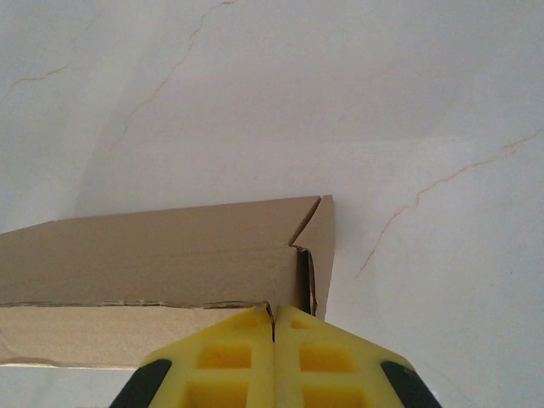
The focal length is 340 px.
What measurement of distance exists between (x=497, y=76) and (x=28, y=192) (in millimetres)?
467

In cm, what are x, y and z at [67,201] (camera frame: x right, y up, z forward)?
(-21.4, 0.2, 35.0)

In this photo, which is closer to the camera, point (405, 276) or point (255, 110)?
point (405, 276)

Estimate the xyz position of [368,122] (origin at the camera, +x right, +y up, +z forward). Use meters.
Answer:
(0.085, 0.070, 0.288)

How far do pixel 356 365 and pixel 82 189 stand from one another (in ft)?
1.18

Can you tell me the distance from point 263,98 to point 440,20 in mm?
164

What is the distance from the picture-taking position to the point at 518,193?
0.26 metres

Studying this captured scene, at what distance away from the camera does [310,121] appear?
299 mm

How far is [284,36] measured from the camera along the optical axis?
30.9 cm

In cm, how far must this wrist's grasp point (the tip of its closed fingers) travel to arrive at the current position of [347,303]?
20.5

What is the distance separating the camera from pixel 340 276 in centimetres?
28.4

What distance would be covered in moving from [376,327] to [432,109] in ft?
0.62

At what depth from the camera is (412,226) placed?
27.4 centimetres

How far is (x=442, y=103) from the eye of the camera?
0.28 m

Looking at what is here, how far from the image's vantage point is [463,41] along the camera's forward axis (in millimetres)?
275

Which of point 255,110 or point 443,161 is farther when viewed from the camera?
point 255,110

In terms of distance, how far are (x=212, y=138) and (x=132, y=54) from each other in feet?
0.43

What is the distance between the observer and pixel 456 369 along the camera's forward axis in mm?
260

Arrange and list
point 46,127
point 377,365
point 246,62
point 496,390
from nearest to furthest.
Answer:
point 377,365
point 496,390
point 246,62
point 46,127

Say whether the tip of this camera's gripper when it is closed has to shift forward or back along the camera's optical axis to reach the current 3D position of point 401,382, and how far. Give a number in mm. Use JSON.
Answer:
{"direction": "back", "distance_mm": 37}

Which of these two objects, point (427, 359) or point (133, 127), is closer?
point (427, 359)

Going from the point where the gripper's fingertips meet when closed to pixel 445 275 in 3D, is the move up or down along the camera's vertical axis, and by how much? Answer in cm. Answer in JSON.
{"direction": "down", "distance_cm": 2.4}

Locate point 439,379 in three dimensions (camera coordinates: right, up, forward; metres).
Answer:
(0.134, -0.140, 0.263)

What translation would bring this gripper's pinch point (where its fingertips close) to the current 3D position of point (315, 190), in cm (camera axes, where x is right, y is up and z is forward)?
(3.8, 4.5, 19.9)

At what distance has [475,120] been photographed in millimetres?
269

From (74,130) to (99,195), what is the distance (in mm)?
78

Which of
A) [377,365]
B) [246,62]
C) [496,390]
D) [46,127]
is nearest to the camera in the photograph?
[377,365]
